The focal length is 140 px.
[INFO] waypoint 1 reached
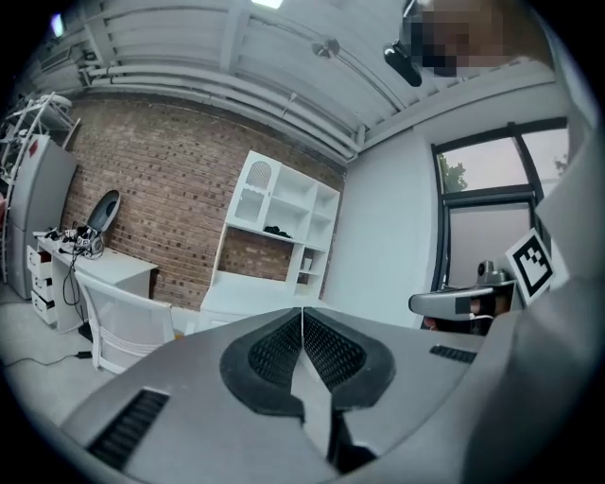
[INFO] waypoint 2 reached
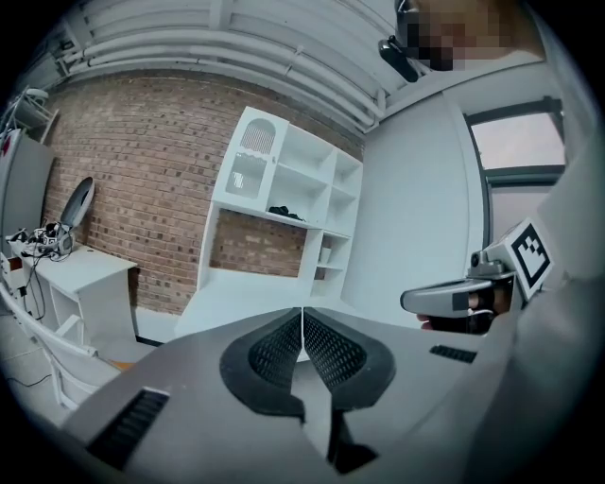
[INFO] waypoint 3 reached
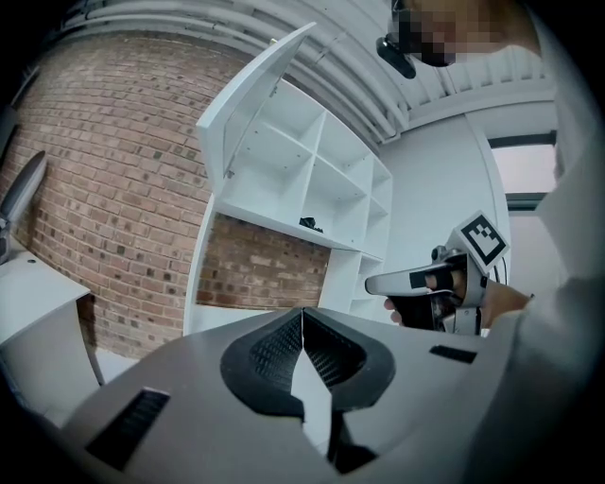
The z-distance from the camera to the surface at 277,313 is 9 centimeters.
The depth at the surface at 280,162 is 64 centimeters.
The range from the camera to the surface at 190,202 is 56 centimeters.
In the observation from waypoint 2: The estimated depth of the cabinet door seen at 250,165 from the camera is 75 centimeters.
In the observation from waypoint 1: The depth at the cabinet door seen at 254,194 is 111 centimeters.
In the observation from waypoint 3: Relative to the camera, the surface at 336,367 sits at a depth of 7 centimeters.
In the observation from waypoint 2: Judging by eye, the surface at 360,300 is 131 centimeters from the camera.
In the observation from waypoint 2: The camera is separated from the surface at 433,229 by 87 centimeters.
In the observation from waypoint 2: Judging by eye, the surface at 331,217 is 124 centimeters from the camera.
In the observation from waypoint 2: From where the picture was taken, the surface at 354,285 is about 142 centimeters away.
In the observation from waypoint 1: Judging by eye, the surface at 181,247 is 110 centimeters from the camera.
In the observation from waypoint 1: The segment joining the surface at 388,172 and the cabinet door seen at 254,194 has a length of 149 centimeters.
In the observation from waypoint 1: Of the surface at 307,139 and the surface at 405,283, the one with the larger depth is the surface at 307,139.
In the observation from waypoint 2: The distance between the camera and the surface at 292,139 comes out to 96 centimeters.
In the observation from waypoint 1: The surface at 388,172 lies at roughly 142 centimeters from the camera.
